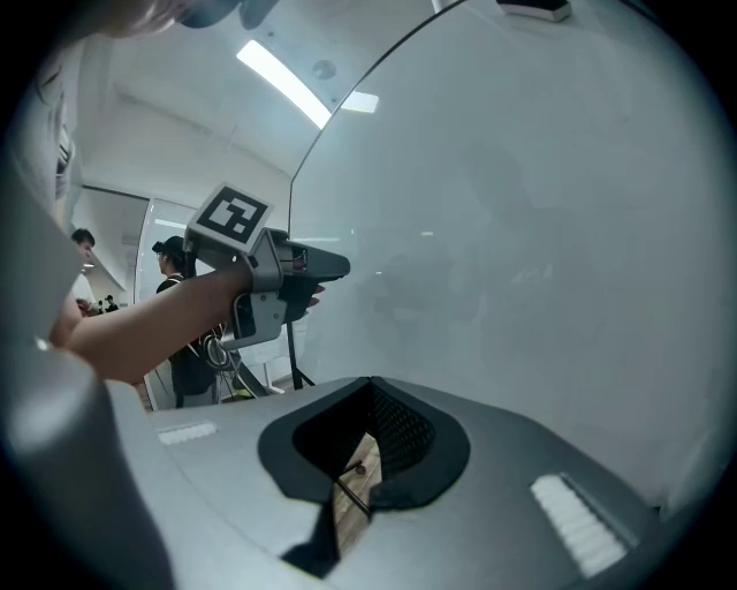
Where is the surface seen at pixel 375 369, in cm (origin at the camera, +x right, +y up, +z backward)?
(1.0, -13.6, -28.9)

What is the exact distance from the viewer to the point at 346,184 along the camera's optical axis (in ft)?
1.145

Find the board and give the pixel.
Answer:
(552,231)

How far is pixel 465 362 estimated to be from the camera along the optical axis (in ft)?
0.565

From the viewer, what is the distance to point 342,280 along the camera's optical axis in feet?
1.195

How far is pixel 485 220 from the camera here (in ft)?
0.499

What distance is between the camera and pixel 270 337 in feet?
0.525

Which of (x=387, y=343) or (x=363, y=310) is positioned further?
(x=363, y=310)

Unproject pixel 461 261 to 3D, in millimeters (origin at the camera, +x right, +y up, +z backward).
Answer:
(99, 33, -176)

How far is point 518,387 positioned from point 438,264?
15.9 cm

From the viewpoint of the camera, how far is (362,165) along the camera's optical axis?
303 millimetres

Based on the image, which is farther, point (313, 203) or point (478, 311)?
point (313, 203)

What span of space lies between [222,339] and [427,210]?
0.953 feet

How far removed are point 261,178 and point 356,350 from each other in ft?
10.020

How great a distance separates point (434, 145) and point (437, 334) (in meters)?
0.248

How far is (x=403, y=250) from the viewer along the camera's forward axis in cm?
23.8

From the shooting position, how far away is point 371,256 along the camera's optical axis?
0.290m

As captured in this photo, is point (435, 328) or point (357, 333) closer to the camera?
point (435, 328)
